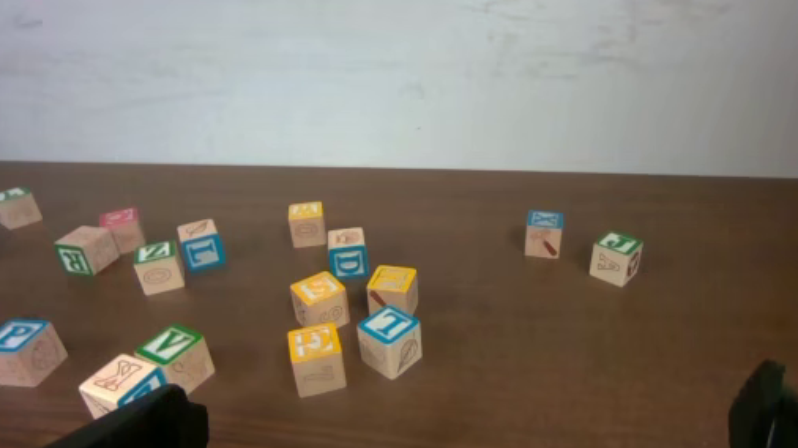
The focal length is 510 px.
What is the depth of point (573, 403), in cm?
31.1
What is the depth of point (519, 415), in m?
0.303
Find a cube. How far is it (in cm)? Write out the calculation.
Position in the image: (21, 352)
Edge pixels: (3, 325), (42, 380)
Size in pixels = √((42 - 3)² + (380 - 325)²) = 67 px
Real size ≈ 4.4 cm
Depth = focal length × real size / size in pixels = 510 × 4.4 / 67 = 33.5 cm
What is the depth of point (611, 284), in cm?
41.7
